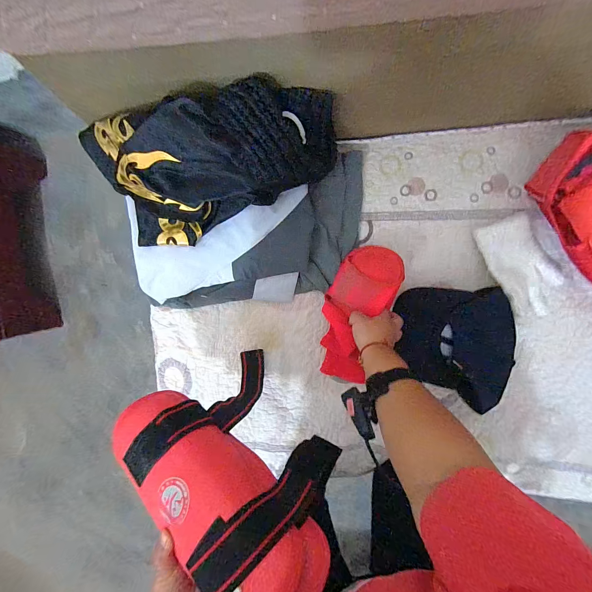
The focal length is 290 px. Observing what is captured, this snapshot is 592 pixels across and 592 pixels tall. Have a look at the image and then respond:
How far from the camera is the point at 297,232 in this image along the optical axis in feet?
1.819

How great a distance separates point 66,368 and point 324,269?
4.494ft

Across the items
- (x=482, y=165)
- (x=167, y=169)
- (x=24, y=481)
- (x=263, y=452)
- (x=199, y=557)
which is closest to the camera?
(x=199, y=557)

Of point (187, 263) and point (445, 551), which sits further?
point (187, 263)

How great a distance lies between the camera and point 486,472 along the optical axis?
27.8 centimetres

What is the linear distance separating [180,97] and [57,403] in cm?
144.7

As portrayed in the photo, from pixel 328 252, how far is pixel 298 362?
0.785 feet

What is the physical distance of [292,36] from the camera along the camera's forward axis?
386 mm

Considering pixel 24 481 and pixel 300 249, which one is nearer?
pixel 300 249

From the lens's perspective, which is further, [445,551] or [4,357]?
[4,357]

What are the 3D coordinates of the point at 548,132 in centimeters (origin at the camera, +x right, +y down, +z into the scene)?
(44.0, -28.4, 50.7)

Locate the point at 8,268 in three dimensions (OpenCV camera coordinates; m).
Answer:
(-1.074, -0.102, 1.088)

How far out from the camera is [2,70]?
2.505 ft

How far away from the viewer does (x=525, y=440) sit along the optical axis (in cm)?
57.8

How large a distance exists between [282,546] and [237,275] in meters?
0.398

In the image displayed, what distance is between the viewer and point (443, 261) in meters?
0.569

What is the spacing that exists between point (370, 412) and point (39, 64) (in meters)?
0.662

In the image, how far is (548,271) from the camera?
1.750ft

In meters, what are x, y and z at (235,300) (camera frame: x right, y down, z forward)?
(-0.126, 0.009, 0.600)

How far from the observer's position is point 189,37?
356 mm

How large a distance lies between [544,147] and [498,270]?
22.8 centimetres

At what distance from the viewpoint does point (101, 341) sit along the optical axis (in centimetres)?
120.0

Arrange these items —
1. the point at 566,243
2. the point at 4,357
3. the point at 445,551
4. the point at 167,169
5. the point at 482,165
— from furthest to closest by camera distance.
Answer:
the point at 4,357, the point at 482,165, the point at 566,243, the point at 167,169, the point at 445,551
